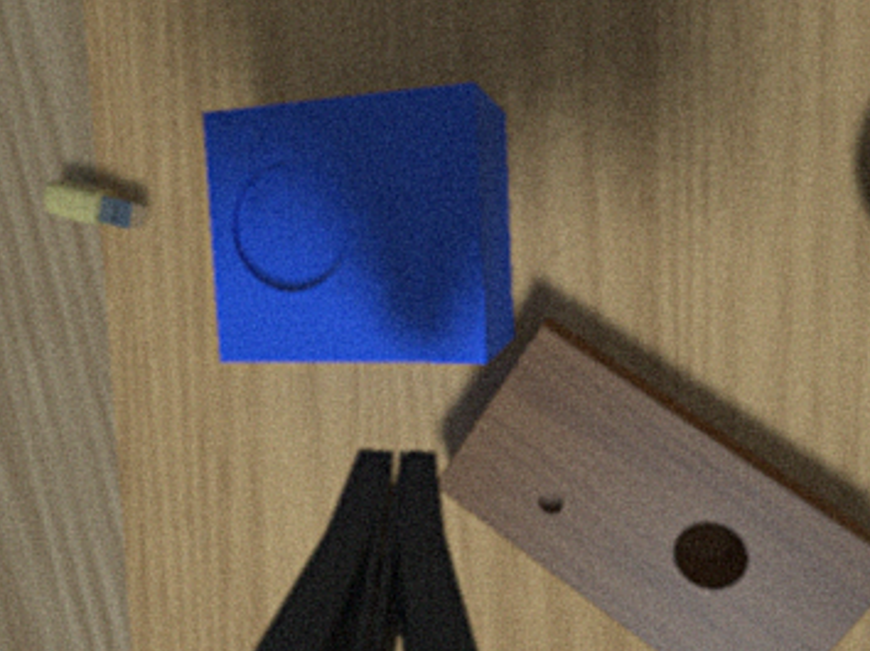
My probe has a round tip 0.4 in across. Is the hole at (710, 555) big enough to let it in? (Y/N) Y
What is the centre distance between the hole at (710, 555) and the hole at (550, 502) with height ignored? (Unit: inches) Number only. 1.6
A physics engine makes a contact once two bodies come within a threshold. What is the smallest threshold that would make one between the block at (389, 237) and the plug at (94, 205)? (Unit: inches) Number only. 1.9
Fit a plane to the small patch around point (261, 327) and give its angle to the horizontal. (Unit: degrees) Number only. 0
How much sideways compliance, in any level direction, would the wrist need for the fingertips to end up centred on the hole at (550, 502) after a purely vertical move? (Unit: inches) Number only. 1.2
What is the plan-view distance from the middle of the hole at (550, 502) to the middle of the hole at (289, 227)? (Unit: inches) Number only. 3.7
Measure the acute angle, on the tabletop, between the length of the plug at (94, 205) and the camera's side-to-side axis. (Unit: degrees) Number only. 13
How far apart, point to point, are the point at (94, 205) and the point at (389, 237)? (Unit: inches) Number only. 4.4
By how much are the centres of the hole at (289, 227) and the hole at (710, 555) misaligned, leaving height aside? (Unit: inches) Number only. 5.1
